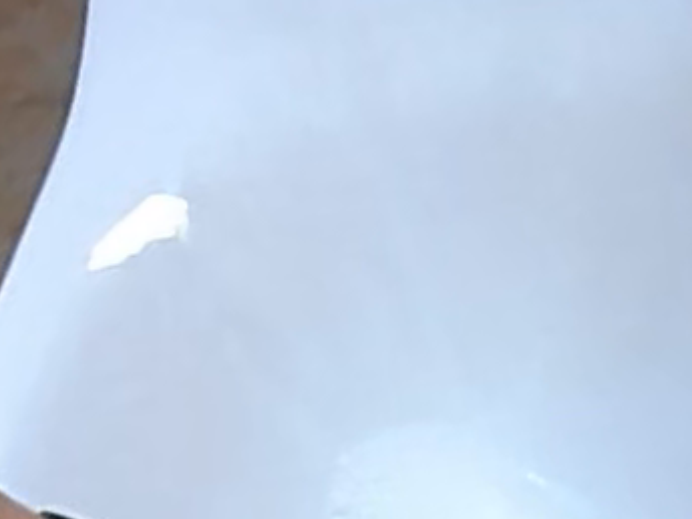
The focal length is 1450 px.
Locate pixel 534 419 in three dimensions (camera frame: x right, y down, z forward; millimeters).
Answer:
(68, 57, 520)

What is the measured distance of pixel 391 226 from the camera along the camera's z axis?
0.52 metres

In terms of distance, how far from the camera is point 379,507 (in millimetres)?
512

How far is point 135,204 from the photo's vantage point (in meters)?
0.51

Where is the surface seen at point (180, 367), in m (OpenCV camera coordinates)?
(-0.056, 0.036, 0.505)

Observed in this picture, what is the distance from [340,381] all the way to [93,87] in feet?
0.44

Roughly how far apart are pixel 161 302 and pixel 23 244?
5.1 centimetres

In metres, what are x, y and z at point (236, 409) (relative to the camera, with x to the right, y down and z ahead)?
(-0.037, 0.051, 0.509)

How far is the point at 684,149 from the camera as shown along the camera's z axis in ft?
1.68

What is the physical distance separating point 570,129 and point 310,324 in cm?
11.7

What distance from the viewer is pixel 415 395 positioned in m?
0.52

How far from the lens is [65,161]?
0.51 meters

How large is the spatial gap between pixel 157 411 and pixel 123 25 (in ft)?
0.46

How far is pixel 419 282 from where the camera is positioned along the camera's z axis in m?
0.52

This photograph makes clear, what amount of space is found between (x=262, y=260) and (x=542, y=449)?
4.73 inches

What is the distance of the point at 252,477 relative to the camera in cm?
50.7

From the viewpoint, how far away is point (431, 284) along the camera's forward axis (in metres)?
0.52

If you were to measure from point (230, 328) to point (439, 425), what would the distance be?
0.267 ft
